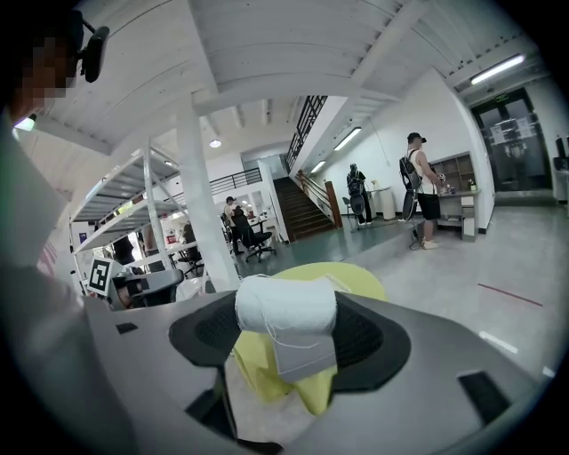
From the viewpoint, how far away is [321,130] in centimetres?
273.9

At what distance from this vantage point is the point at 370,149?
2938 mm

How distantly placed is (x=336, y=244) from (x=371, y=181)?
7.657 ft

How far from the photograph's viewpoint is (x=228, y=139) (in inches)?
252.44

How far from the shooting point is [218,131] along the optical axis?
599.5 cm

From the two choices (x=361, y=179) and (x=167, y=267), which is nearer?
(x=167, y=267)

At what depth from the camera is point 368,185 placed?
11.314 ft

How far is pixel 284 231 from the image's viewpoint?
3.401m

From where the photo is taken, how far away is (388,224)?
7.759ft

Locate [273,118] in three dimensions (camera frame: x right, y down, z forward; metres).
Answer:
(-0.786, -6.056, 6.389)

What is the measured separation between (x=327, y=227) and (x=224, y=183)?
19.368 ft

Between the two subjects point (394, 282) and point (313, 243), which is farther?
point (313, 243)

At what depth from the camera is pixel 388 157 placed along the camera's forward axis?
2523 millimetres

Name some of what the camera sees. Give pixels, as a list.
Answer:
- small white roll [284, 309]

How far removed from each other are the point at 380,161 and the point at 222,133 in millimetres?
7846

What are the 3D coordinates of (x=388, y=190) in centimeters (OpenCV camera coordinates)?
(230.3, -80.0, 259.5)

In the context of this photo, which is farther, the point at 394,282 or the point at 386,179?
the point at 386,179

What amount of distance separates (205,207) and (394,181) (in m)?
3.721
